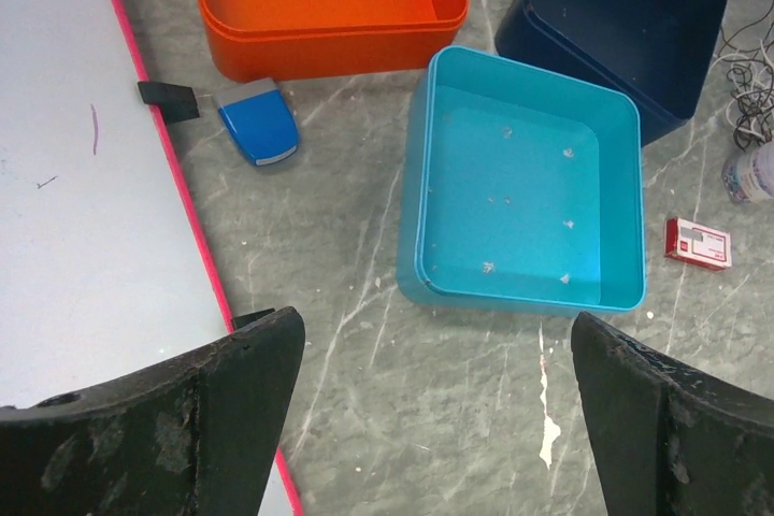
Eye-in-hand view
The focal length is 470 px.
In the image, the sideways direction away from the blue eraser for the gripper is right.
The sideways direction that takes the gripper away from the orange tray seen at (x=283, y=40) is right.
